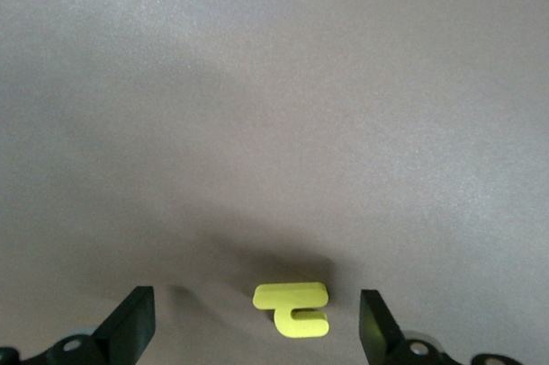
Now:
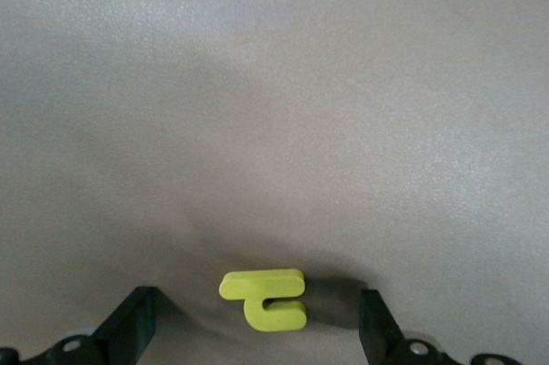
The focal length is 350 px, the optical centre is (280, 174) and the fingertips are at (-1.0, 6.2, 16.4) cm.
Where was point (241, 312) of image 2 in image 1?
[270, 319]
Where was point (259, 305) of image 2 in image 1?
[288, 314]
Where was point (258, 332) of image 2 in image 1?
[284, 336]
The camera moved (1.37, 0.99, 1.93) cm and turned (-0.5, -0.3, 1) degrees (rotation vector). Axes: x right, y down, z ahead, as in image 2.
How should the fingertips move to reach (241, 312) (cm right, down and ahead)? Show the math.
In image 1: (270, 319)
Lens distortion: small
With the camera's turn undone = (270, 319) rotated by (0.5, 0.3, -1) degrees = (274, 316)
Parallax in x = 274 - 241 = 33 px
Pixels from centre = 274 - 280 = -6 px
Depth = (focal length * move right - pixels from centre * move ahead) / parallax = (350 * 1.37 - (-6) * 1.93) / 33 = (479.5 - (-11.58)) / 33 = 491.08 / 33 = 14.9 cm
Right of the camera = (x - centre x) * depth / focal length = (241 - 280) * 14.9 / 350 = -1.7 cm
Down from the camera = (y - centre y) * depth / focal length = (312 - 174) * 14.9 / 350 = 5.9 cm
From the fingertips = (right, down, depth) - fingertips = (-1.7, 5.9, 14.9) - (-1.0, 6.2, 16.4) = (-0.7, -0.3, -1.5) cm
Would closing now pinch that exact spot? yes
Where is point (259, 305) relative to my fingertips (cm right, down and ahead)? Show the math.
In image 1: (288, 314)
Lens distortion: small
With the camera's turn undone = (288, 314) rotated by (0.5, 0.3, -1) degrees = (292, 310)
Parallax in x = 292 - 259 = 33 px
Pixels from centre = 292 - 280 = 12 px
Depth = (focal length * move right - pixels from centre * move ahead) / parallax = (350 * 1.37 - 12 * 1.93) / 33 = (479.5 - 23.16) / 33 = 456.34 / 33 = 13.8 cm
Right of the camera = (x - centre x) * depth / focal length = (259 - 280) * 13.8 / 350 = -0.8 cm
Down from the camera = (y - centre y) * depth / focal length = (305 - 174) * 13.8 / 350 = 5.2 cm
From the fingertips = (right, down, depth) - fingertips = (-0.8, 5.2, 13.8) - (-1.0, 6.2, 16.4) = (0.2, -1.0, -2.6) cm
Would closing now pinch that exact spot? maybe
